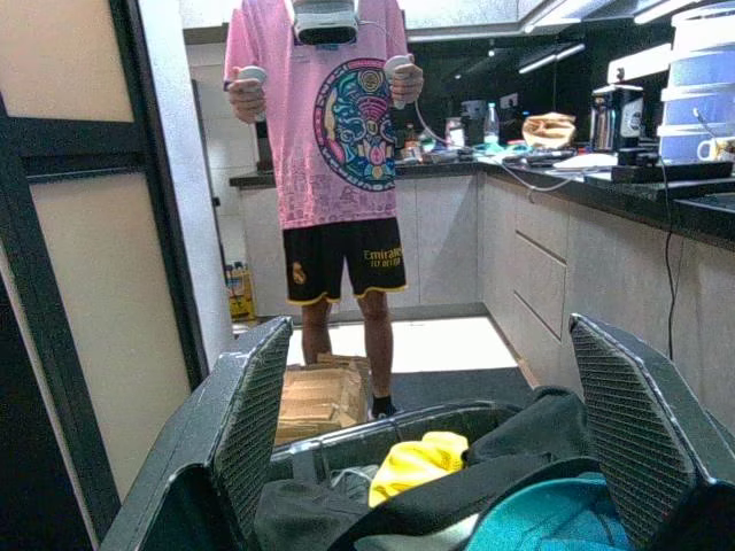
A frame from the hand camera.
Measured from the camera, the farther of the teal garment @ x=550, y=517 and the spot at pixel x=169, y=481 is the teal garment @ x=550, y=517.
Compared with the spot at pixel x=480, y=504, the person @ x=327, y=172 is farther from the lens by 1.008 metres.
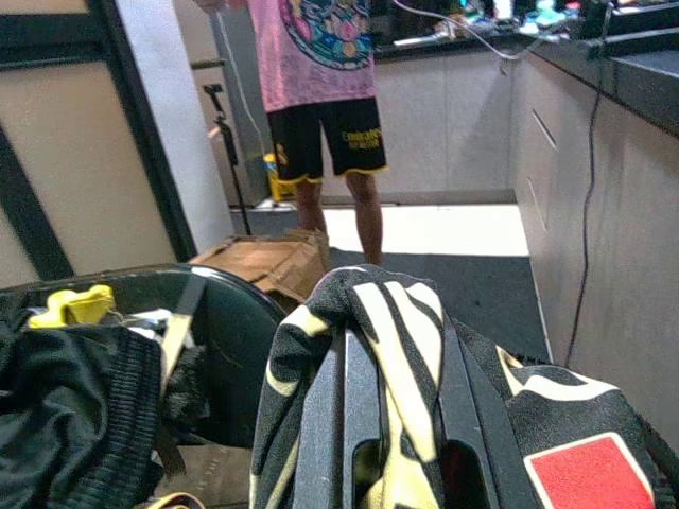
Measured from the camera, the farther of the laundry basket @ x=228, y=308 and the spot at pixel x=319, y=228 is the spot at pixel x=319, y=228.
Compared with the spot at pixel x=350, y=438, the spot at pixel x=336, y=74 is farther from the lens by 1.095 metres.
